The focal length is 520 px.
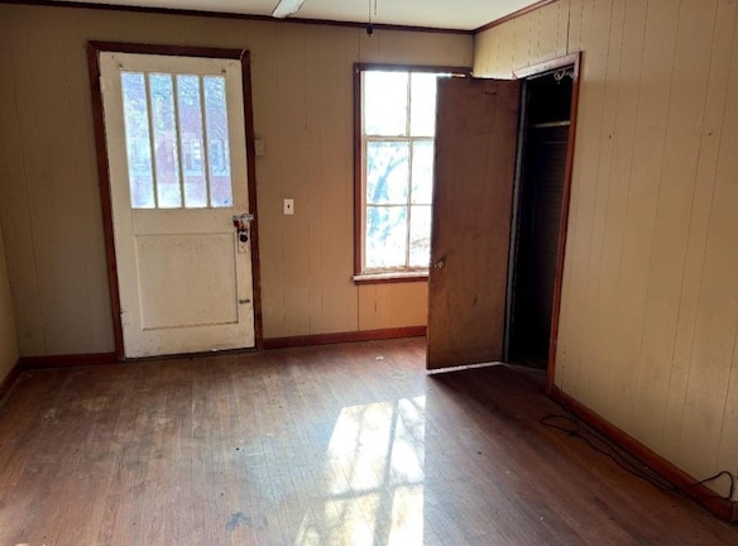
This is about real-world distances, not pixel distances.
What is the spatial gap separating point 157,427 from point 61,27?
257 cm

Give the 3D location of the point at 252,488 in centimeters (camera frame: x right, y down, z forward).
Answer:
(-53, 98, 237)

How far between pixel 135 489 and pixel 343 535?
3.25 ft

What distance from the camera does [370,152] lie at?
13.4 feet

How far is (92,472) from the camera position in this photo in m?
2.49

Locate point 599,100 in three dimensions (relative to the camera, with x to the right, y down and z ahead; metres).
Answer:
(1.24, -0.93, 2.82)

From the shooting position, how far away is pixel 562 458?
2655 millimetres

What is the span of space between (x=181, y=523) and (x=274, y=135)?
2611 mm

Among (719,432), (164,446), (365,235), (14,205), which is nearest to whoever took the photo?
(719,432)

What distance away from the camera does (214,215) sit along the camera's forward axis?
375cm

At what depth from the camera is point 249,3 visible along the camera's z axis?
3281 millimetres

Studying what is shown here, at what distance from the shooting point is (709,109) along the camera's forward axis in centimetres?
218

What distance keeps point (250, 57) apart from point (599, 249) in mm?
2613

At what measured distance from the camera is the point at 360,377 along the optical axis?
3.61 metres

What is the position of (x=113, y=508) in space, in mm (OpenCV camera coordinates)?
(-1092, 1006, 2228)

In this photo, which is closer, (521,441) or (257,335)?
(521,441)

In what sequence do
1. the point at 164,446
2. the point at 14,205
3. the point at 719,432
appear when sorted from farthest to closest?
1. the point at 14,205
2. the point at 164,446
3. the point at 719,432

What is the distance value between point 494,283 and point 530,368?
675mm

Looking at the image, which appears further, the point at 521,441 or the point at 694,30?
the point at 521,441

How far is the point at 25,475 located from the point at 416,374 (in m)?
2.31

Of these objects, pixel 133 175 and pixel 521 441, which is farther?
pixel 133 175

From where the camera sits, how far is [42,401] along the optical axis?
126 inches

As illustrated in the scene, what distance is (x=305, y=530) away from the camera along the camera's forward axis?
211 centimetres
